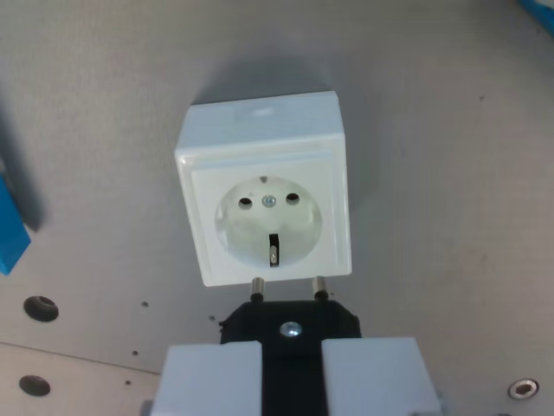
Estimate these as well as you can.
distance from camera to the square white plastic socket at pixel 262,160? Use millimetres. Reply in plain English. In camera coordinates, the square white plastic socket at pixel 262,160 has a depth of 182 millimetres.
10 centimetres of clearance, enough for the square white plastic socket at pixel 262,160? Yes.
